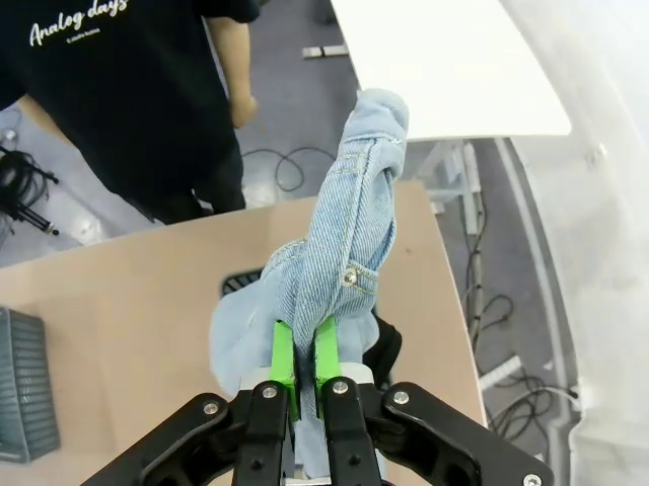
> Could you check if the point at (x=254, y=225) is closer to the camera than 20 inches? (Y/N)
N
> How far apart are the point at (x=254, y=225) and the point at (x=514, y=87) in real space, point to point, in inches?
30.9 inches
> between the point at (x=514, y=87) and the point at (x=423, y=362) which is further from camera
the point at (x=514, y=87)
